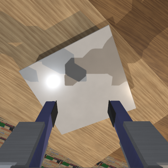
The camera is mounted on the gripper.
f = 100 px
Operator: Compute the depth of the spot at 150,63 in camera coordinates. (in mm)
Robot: around 248mm
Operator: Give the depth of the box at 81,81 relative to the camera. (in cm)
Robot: around 18.7cm
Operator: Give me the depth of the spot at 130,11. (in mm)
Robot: around 211mm
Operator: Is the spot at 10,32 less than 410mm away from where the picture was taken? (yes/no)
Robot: yes
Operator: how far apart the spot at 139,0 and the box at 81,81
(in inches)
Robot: around 7.6in
